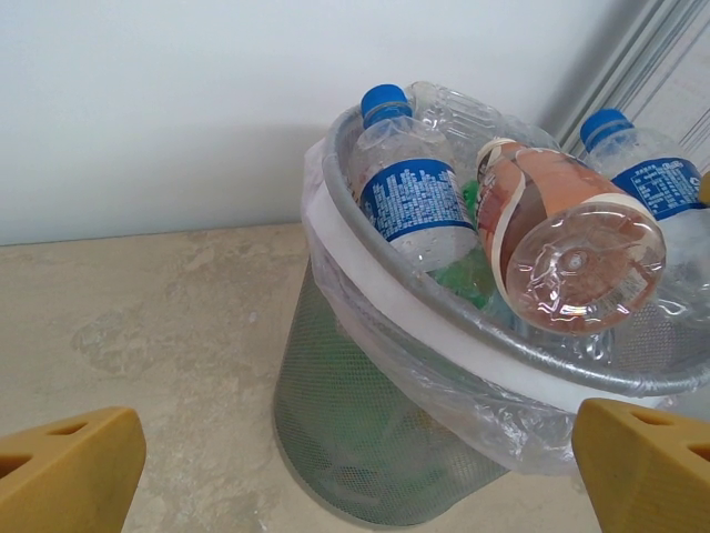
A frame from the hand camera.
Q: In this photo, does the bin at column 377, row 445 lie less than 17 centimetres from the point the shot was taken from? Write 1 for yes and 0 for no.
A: 0
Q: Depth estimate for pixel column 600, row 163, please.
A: 27.9 centimetres
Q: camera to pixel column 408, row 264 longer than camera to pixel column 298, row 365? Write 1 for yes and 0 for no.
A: 0
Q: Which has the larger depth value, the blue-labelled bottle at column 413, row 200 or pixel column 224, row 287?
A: pixel column 224, row 287
